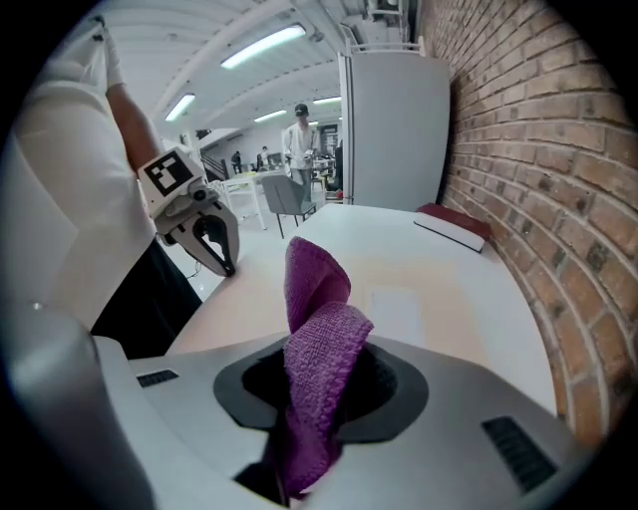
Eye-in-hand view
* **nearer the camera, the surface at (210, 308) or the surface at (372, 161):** The surface at (210, 308).
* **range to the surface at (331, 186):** 219.4 cm.
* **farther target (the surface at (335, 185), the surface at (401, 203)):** The surface at (335, 185).
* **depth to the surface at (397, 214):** 50.4 cm.
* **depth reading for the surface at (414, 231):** 39.8 cm.
